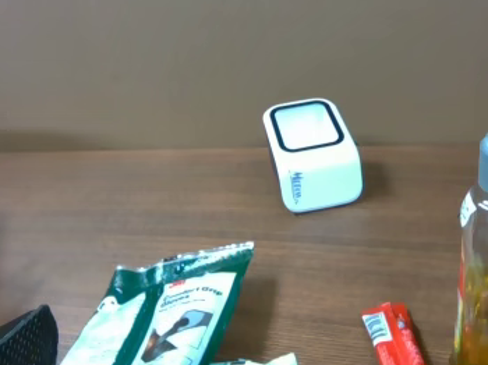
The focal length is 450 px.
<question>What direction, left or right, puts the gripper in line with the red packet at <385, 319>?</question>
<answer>Looks like right.</answer>
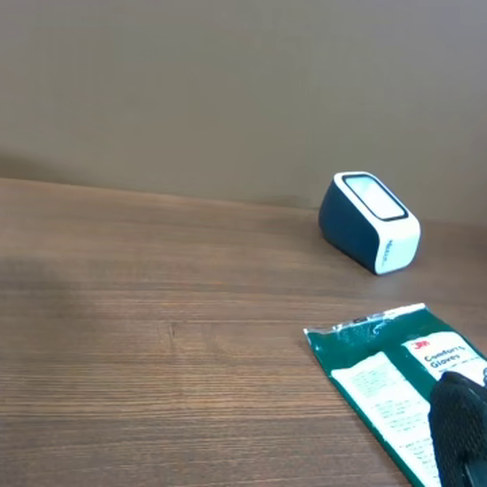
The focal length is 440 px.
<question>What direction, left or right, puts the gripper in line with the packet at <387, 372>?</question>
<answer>Looks like right.</answer>
